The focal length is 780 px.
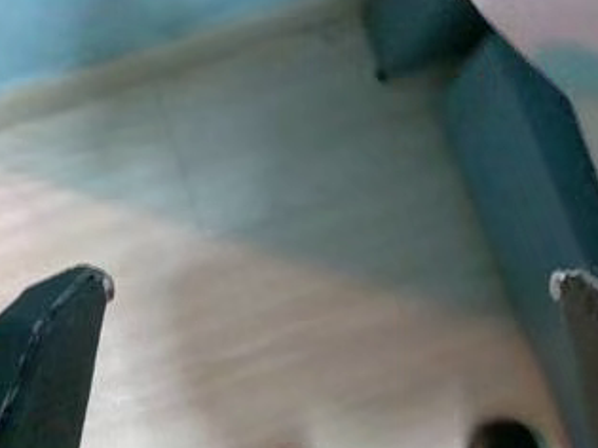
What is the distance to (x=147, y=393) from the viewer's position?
674 mm

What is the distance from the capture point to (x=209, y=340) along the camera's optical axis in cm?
68.6

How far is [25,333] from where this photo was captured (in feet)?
0.28

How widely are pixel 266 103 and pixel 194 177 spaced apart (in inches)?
4.08

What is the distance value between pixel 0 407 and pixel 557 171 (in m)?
0.47

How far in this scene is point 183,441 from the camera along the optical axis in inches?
26.38

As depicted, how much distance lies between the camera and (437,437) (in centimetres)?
68.5

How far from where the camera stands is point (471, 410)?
0.69 metres

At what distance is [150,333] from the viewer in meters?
0.68

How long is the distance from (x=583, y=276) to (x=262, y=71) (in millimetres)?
673

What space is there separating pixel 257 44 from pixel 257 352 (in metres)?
0.30

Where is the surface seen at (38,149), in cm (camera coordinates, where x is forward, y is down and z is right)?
(70.7, -6.9, -24.1)

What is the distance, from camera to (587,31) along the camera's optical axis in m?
0.31

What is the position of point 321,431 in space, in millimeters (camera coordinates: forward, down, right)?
(679, 177, 19)

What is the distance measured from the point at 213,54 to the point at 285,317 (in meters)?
0.26

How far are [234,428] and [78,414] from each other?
23.39 inches

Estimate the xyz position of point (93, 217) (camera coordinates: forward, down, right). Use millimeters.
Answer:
(699, -6, -186)

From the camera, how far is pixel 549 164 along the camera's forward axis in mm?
504
